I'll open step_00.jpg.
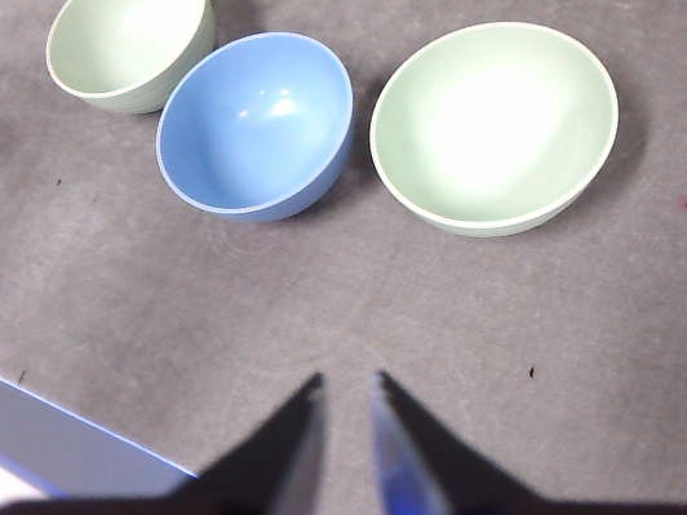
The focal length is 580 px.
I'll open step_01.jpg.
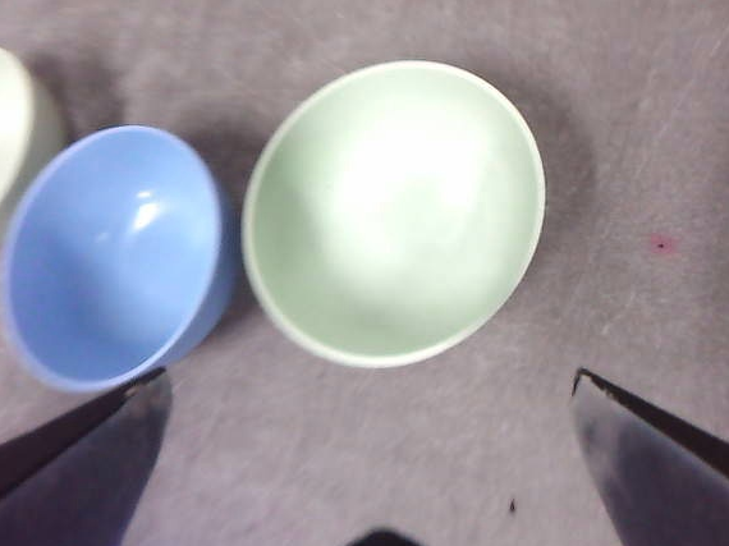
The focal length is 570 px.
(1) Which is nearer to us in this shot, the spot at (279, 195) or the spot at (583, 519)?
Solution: The spot at (583, 519).
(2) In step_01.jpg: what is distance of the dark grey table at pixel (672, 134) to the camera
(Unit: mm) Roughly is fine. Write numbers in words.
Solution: Two hundred sixty-eight millimetres.
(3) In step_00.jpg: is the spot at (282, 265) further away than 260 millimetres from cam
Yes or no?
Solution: Yes.
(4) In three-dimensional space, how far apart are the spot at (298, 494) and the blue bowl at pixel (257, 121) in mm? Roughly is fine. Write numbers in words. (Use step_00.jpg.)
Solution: Three hundred seventy-five millimetres.
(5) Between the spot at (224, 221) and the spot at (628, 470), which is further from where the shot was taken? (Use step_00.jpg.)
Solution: The spot at (224, 221).
